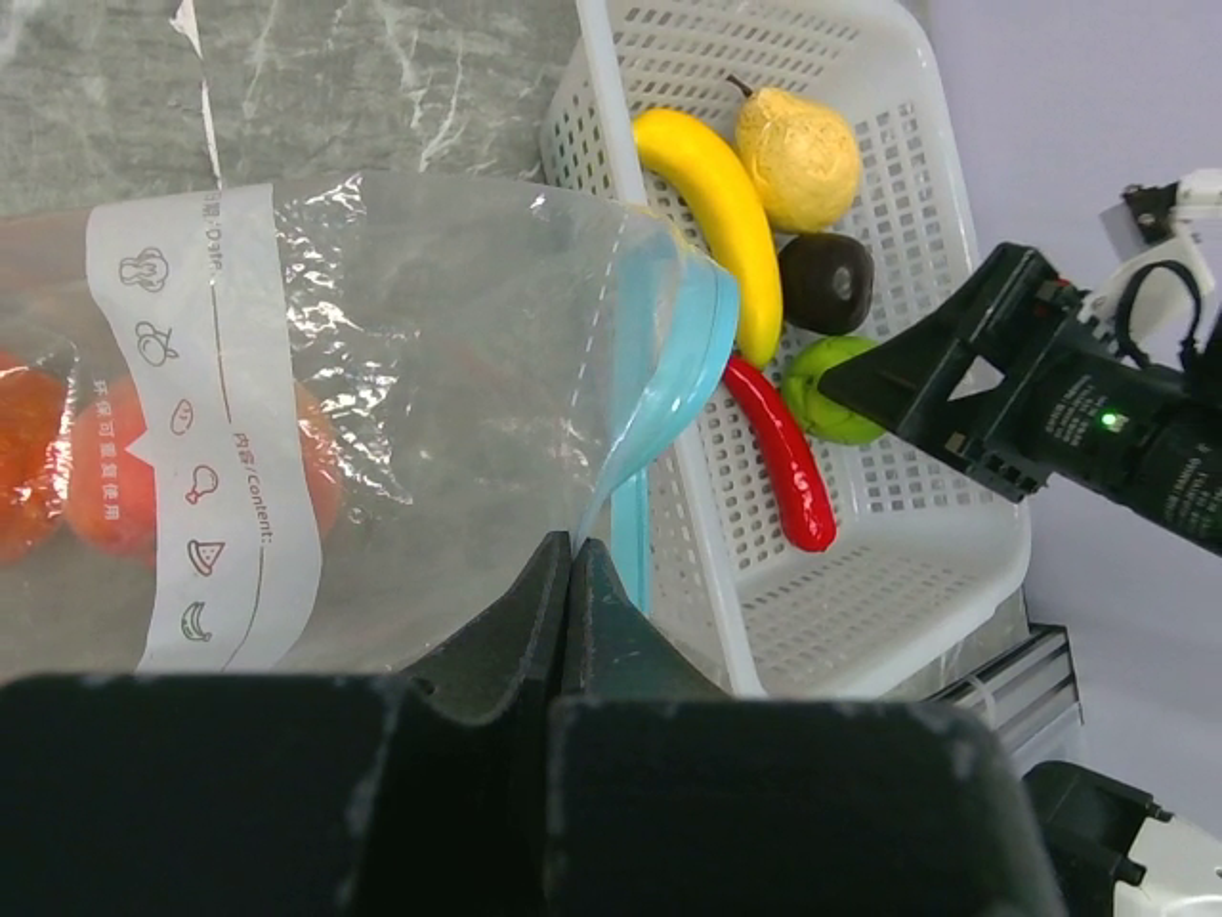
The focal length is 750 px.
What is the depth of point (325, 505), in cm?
24.5
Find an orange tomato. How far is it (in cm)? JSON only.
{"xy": [31, 392], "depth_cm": 23.4}
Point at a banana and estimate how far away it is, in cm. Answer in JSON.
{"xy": [676, 148], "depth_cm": 40.4}
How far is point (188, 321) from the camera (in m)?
0.23
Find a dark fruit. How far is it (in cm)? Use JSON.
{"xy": [825, 266], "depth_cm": 43.2}
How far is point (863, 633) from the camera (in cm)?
38.9
